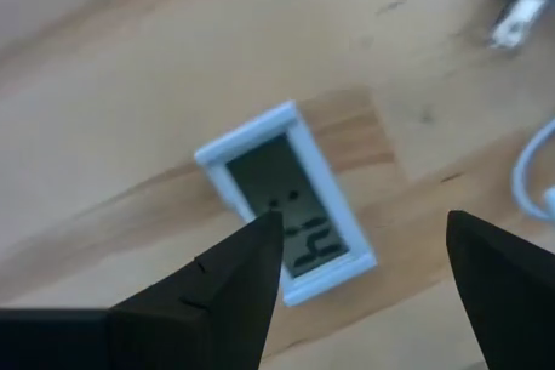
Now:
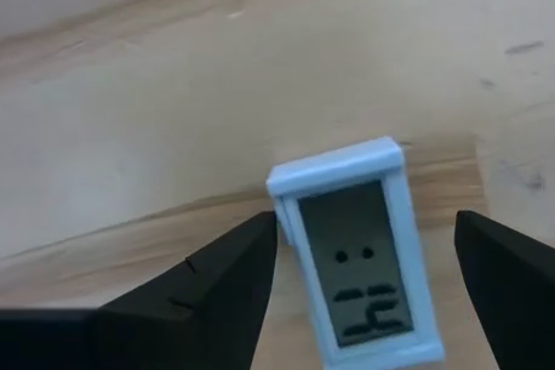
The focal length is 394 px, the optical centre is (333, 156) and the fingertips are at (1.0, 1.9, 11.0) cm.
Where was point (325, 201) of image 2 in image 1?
[246, 160]
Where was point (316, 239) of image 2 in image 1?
[250, 193]
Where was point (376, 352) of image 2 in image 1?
[323, 274]
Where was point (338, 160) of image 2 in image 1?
[248, 124]
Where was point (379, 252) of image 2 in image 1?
[302, 192]
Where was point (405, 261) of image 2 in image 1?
[324, 197]
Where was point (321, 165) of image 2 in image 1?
[235, 131]
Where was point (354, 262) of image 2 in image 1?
[284, 205]
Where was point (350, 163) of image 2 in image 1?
[257, 124]
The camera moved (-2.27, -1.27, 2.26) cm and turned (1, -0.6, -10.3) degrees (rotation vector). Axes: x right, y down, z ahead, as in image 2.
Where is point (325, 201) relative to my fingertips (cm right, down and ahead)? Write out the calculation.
Same point in image 1: (246, 160)
Lens distortion: small
Without the rotation = (246, 160) rotated by (-1, 0.6, 10.3) degrees = (250, 152)
Parallax in x = 250 - 325 = -75 px
Pixels from centre = 250 - 333 = -83 px
Depth = (focal length * move right - pixels from centre * move ahead) / parallax = (394 * (-2.27) - (-83) * 2.26) / (-75) = (-894.38 - (-187.58)) / (-75) = -706.8 / (-75) = 9.4 cm
Right of the camera = (x - centre x) * depth / focal length = (325 - 333) * 9.4 / 394 = -0.2 cm
Down from the camera = (y - centre y) * depth / focal length = (201 - 156) * 9.4 / 394 = 1.1 cm
Offset = (right, down, depth) - fingertips = (-0.2, 1.1, 9.4) - (1.0, 1.9, 11.0) = (-1.2, -0.8, -1.6) cm
Between the fingers? maybe
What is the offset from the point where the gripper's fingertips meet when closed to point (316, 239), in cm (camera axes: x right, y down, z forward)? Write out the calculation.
Same point in image 1: (250, 193)
Lens distortion: small
Without the rotation = (250, 193) rotated by (-1, 0.6, 10.3) degrees = (248, 185)
Parallax in x = 248 - 316 = -68 px
Pixels from centre = 248 - 333 = -85 px
Depth = (focal length * move right - pixels from centre * move ahead) / parallax = (394 * (-2.27) - (-85) * 2.26) / (-68) = (-894.38 - (-192.1)) / (-68) = -702.28 / (-68) = 10.3 cm
Right of the camera = (x - centre x) * depth / focal length = (316 - 333) * 10.3 / 394 = -0.4 cm
Down from the camera = (y - centre y) * depth / focal length = (239 - 156) * 10.3 / 394 = 2.2 cm
Offset = (right, down, depth) - fingertips = (-0.4, 2.2, 10.3) - (1.0, 1.9, 11.0) = (-1.4, 0.3, -0.7) cm
Between the fingers? yes
